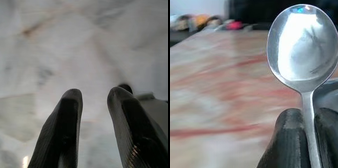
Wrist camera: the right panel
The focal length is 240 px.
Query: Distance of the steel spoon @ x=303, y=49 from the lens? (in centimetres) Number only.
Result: 12.4
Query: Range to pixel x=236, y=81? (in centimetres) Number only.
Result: 48.6
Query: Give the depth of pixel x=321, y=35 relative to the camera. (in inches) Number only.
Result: 4.9
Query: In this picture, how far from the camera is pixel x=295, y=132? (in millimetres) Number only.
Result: 73
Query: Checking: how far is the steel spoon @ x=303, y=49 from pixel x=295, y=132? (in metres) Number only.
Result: 0.062
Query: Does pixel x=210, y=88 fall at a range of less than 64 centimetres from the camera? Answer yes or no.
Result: yes
